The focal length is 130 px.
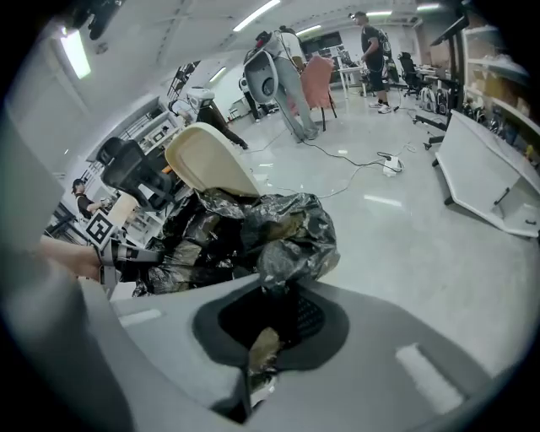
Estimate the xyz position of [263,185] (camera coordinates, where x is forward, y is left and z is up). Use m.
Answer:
(1.145, 0.087, 0.253)

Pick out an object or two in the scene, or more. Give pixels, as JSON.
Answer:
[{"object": "bag", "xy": [254, 229]}, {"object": "white panel", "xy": [489, 178]}]

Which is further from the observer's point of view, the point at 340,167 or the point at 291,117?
the point at 291,117

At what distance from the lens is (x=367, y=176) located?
2.440 feet

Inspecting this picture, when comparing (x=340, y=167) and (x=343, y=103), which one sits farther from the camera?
(x=343, y=103)

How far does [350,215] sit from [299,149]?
1.00 metres

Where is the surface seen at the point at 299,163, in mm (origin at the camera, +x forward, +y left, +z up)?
(1147, -253, 470)

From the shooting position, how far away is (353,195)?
2.334ft

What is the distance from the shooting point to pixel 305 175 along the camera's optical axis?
3.288 feet

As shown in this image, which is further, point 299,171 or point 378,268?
point 299,171

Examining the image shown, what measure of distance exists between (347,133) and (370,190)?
945 millimetres

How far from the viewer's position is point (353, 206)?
0.67 m

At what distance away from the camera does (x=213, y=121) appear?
154.1 centimetres

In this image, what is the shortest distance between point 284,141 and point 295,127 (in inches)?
13.87

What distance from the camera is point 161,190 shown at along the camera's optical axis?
3.431 feet

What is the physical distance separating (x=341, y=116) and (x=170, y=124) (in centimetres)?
357.4

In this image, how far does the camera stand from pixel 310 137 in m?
1.38

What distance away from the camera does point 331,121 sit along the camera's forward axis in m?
1.58
